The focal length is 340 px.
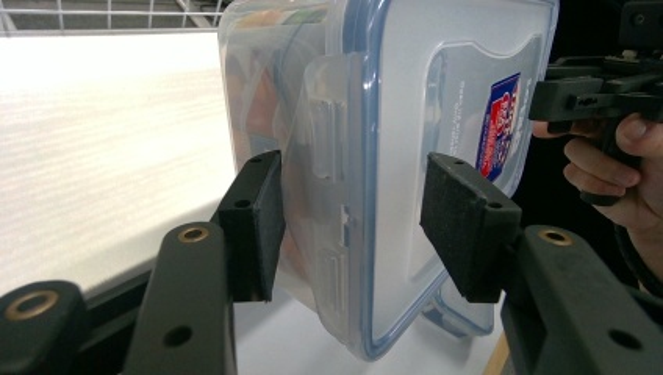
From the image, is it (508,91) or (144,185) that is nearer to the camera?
(508,91)

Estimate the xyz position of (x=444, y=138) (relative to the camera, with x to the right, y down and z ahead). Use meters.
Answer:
(0.053, -0.023, 0.160)

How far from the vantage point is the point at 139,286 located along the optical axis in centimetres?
7.0

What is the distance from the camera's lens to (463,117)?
169 mm

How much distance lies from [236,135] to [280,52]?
0.057m

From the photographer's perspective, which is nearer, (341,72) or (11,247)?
(341,72)

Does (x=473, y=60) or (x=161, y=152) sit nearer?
(x=473, y=60)

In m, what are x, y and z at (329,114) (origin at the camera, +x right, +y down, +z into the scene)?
(-0.001, -0.022, 0.103)

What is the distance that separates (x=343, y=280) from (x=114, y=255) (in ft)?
0.907

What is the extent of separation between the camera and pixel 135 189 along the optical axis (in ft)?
1.188

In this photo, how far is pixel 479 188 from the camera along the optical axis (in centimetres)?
8.8

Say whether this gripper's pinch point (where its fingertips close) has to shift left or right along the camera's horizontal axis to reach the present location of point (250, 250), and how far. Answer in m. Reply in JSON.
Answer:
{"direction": "left", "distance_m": 0.030}

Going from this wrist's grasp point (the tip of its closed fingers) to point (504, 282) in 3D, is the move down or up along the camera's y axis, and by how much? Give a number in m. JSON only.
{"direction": "down", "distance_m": 0.021}

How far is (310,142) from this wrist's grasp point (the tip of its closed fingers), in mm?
25

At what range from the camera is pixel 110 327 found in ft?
0.206

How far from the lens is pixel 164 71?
0.493m

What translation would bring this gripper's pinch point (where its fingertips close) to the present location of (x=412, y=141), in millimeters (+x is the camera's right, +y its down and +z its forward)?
(20, -19, 16)

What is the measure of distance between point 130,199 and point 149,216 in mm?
28

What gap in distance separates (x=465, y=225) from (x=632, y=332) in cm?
4.1

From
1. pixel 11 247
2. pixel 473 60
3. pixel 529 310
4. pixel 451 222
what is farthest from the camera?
pixel 11 247

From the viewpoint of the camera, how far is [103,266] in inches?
11.90

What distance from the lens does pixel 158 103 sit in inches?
17.79

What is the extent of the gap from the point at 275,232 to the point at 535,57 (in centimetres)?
21.1

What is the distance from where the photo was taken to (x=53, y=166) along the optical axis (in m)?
0.341

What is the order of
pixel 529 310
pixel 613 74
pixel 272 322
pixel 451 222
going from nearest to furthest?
1. pixel 529 310
2. pixel 451 222
3. pixel 613 74
4. pixel 272 322

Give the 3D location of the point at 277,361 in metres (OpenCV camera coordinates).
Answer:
(-0.054, 0.174, 0.338)

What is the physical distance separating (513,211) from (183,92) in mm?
501
